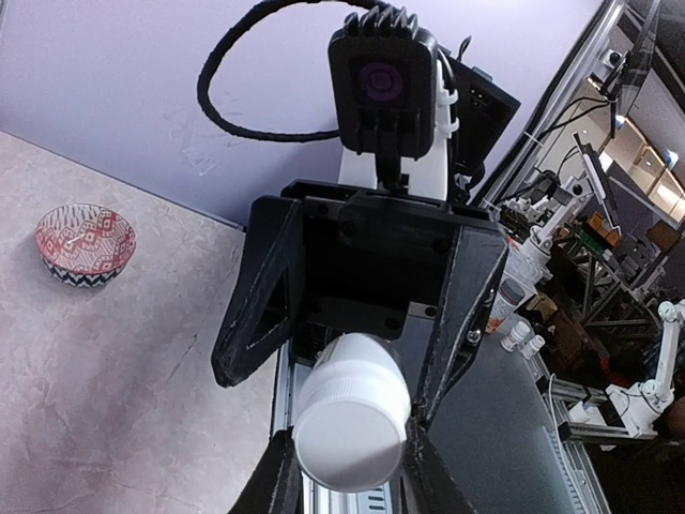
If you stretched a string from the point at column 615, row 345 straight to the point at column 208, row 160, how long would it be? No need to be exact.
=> Looks like 3.65 meters.
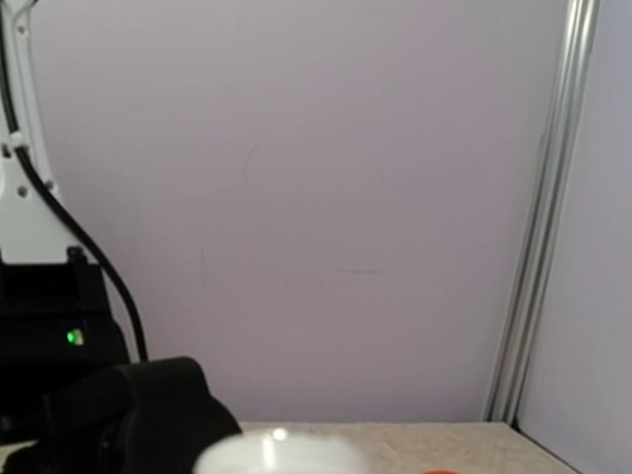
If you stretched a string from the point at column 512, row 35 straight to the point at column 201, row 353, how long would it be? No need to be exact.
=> Looks like 0.56 meters.
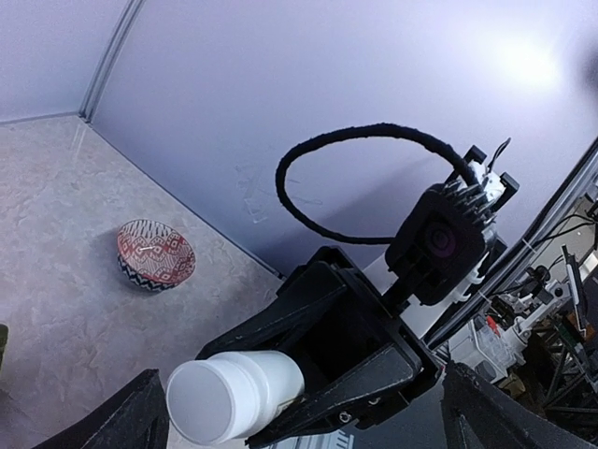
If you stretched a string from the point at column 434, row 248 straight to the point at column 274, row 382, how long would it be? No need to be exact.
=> Looks like 0.08 meters.
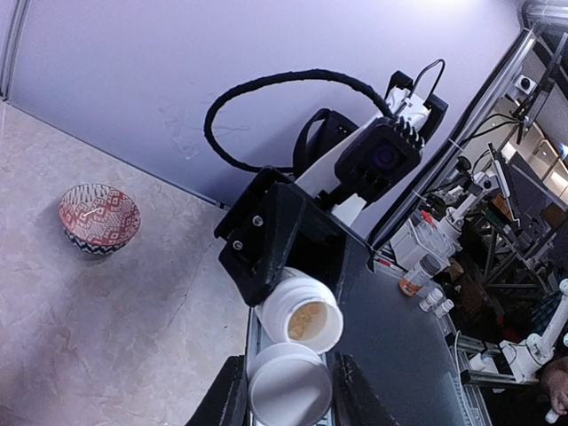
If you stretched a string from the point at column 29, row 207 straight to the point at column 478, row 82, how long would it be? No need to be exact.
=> Looks like 0.87 meters.
